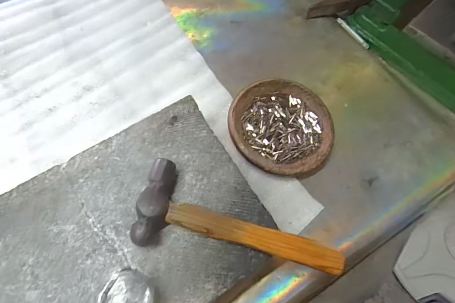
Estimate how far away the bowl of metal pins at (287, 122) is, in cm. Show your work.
Edge pixels: (227, 126), (334, 126)
Real size across the view ≈ 11.8 cm
Apparent size = 334 - 227 = 107 px
Focal length ≈ 290 px
Depth = focal length · real size / apparent size = 290 · 11.8 / 107 = 32.0 cm
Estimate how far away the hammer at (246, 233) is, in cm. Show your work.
Edge pixels: (131, 225), (345, 257)
Real size across the view ≈ 16.3 cm
Apparent size = √((345 - 131)² + (257 - 225)²) = 216 px
Depth = focal length · real size / apparent size = 290 · 16.3 / 216 = 21.9 cm
